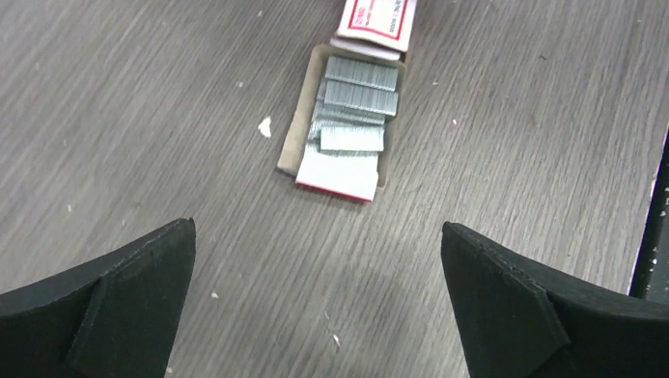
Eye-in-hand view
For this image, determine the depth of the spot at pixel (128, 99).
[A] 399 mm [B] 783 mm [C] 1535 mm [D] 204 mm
D
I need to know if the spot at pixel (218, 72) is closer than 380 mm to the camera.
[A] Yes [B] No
A
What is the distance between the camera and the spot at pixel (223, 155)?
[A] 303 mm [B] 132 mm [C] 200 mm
C
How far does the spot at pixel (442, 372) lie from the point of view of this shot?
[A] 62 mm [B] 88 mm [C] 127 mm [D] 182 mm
D
